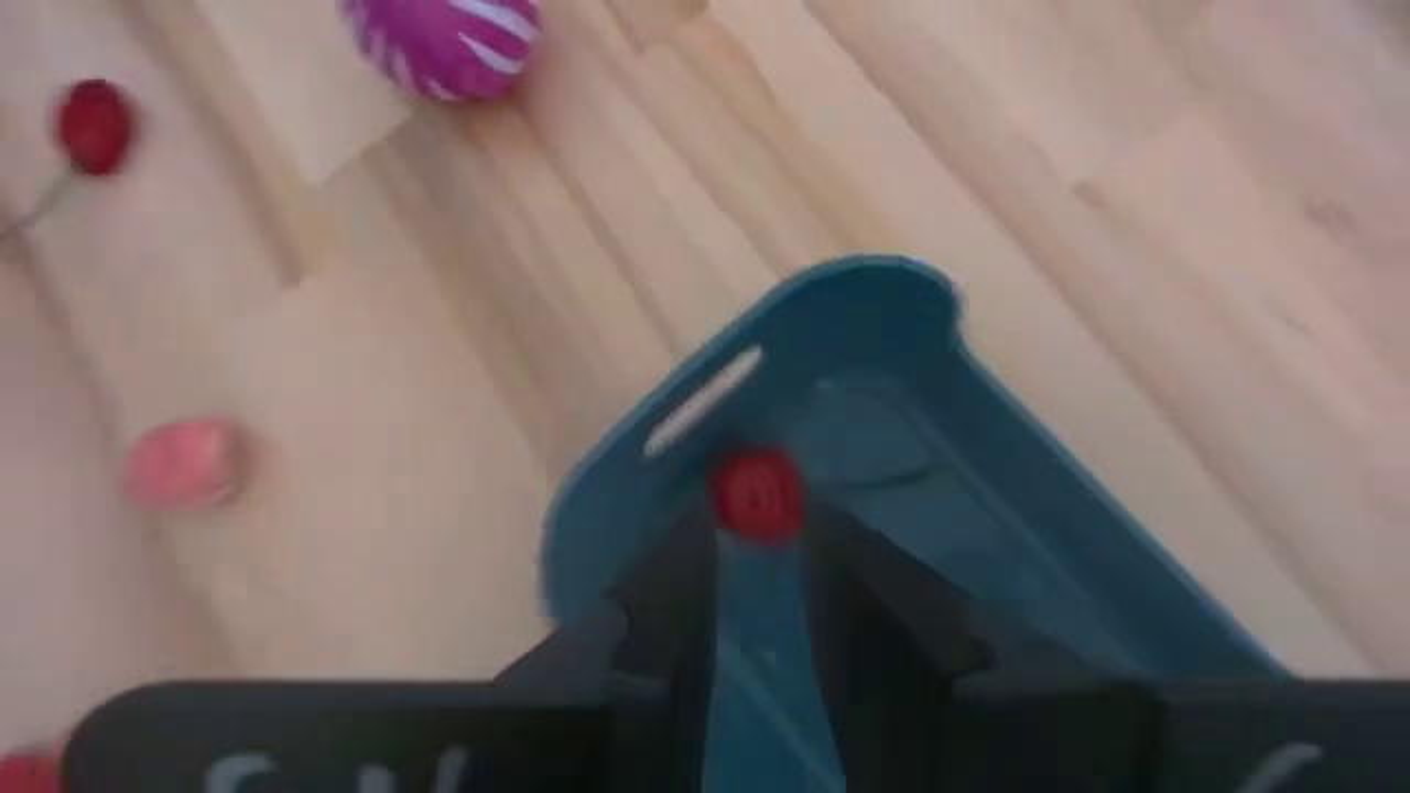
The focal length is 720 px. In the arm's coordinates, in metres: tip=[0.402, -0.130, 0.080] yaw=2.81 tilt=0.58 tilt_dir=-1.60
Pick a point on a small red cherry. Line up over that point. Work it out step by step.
Small red cherry: at (95, 122)
Spot straight below the gripper: (800, 531)
Gap right in the image ≈ -0.232 m
Gap up in the image ≈ 0.135 m
Image right, in the arm's axes = (cos(yaw), sin(yaw)) = (cos(2.81), sin(2.81)) = (-0.946, 0.326)
Image up, in the arm's axes = (-sin(yaw), cos(yaw)) = (-0.326, -0.946)
Move = gap right × image right + gap up × image up = -0.232 × (-0.946, 0.326) + 0.135 × (-0.326, -0.946) = (0.175, -0.203) m
Target = tip + move = (0.402, -0.130) + (0.175, -0.203) = (0.577, -0.333) m
Length of the move = √(0.175² + (-0.203)²) = 0.268 m
Lined up before the move (within 0.02 m)? 0.268 ≥ 0.02, so no
